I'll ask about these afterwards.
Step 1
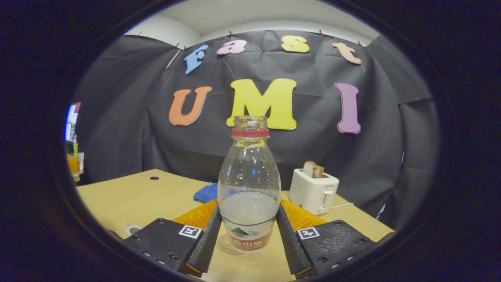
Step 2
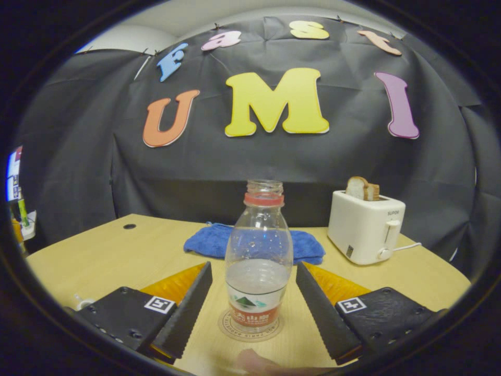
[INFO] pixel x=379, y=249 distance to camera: 10 inches
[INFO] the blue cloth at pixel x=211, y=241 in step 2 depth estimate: 15 inches
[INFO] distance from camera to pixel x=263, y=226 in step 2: 5 inches
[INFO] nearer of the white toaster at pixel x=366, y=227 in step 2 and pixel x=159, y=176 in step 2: The white toaster at pixel x=366, y=227 in step 2
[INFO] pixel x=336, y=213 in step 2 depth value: 17 inches
